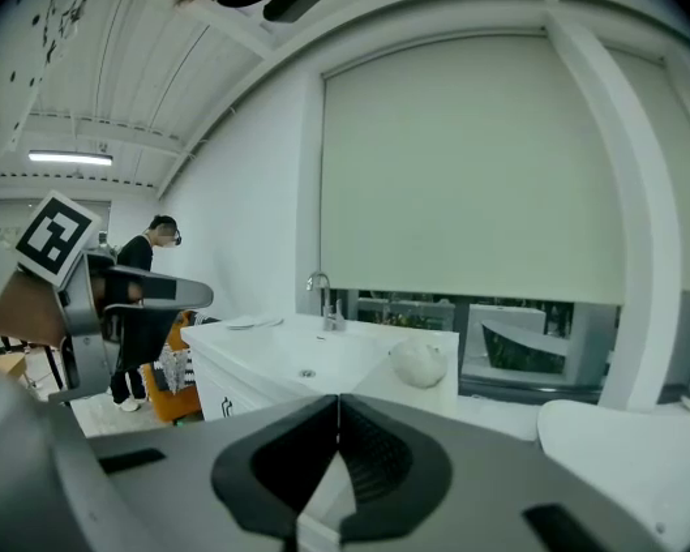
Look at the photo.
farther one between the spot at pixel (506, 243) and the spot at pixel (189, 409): spot at pixel (189, 409)
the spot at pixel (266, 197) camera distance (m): 1.102
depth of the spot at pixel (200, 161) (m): 1.782
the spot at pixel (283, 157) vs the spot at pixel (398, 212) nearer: spot at pixel (398, 212)
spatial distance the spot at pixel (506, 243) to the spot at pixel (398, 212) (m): 0.477
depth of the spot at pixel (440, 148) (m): 0.776
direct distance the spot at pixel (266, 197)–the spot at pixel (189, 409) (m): 1.366
